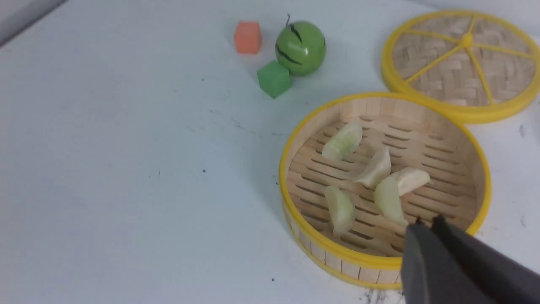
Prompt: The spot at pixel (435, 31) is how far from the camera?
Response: 0.577 m

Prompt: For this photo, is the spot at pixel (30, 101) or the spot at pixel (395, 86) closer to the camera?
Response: the spot at pixel (395, 86)

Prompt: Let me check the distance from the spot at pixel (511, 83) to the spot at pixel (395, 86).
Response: 0.148 m

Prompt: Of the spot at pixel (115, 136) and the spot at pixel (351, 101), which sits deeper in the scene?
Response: the spot at pixel (115, 136)

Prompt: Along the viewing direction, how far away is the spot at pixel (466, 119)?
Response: 0.501 m

